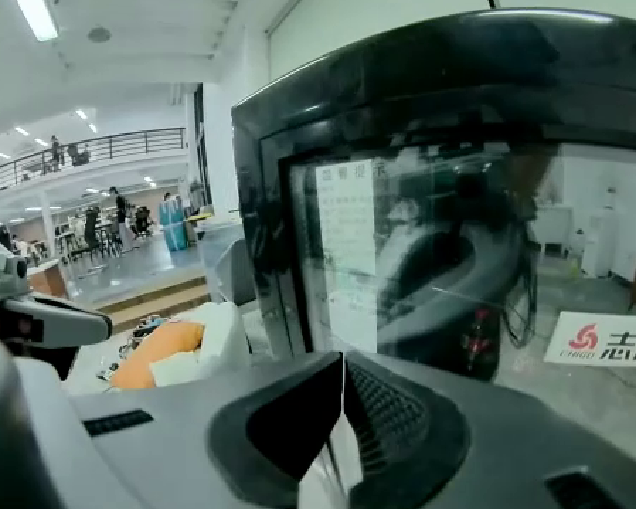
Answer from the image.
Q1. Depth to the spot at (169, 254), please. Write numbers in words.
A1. three hundred twenty centimetres

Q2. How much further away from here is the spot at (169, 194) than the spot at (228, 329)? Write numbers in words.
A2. four hundred seventy-nine centimetres

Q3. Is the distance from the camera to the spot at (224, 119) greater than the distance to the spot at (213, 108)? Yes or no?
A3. no

